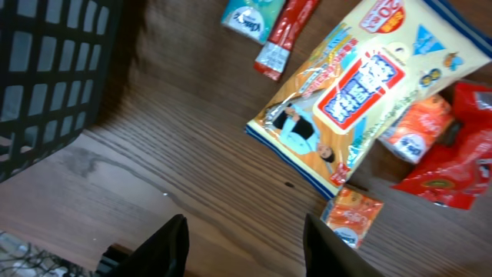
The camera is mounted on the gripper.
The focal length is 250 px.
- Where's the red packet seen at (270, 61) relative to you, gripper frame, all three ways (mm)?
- 29 mm to the right / 26 mm up / 223 mm forward
